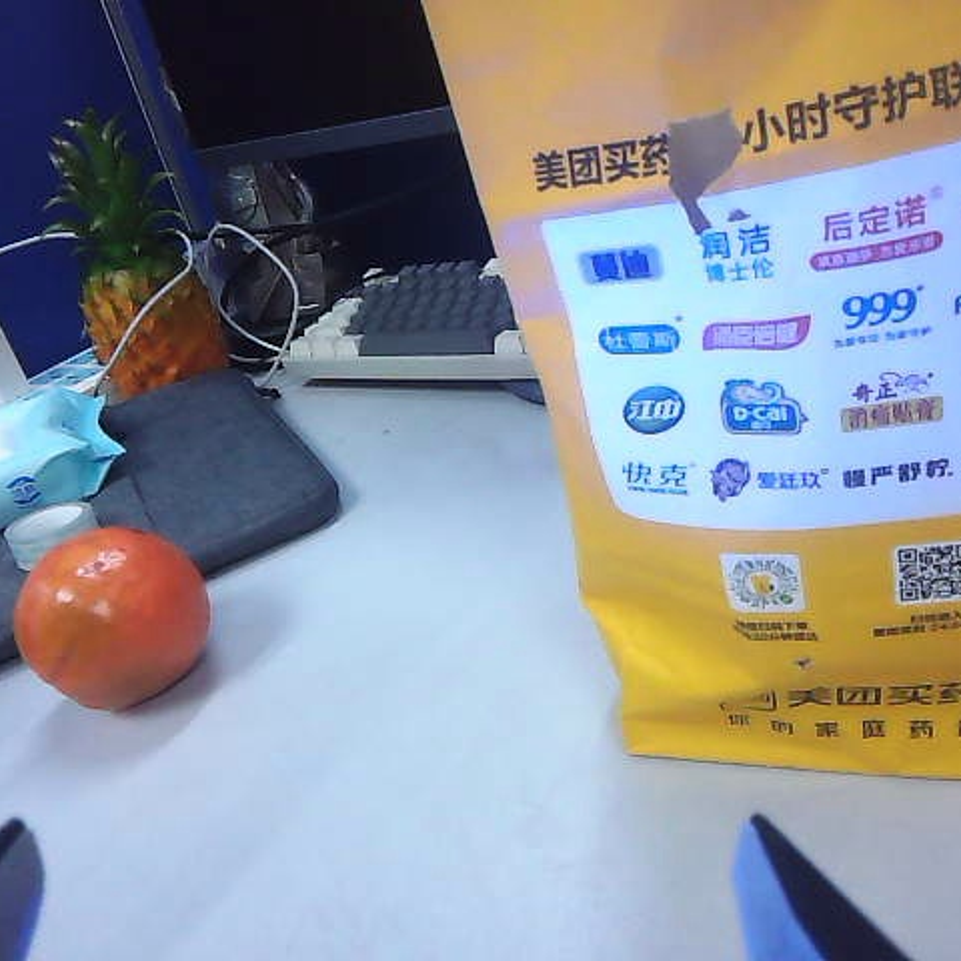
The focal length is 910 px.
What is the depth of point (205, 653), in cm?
44.0
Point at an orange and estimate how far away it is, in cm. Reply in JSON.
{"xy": [113, 619], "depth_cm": 37.5}
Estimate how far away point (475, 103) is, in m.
0.204
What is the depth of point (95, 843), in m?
0.345
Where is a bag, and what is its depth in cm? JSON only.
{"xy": [823, 401], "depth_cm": 21.1}
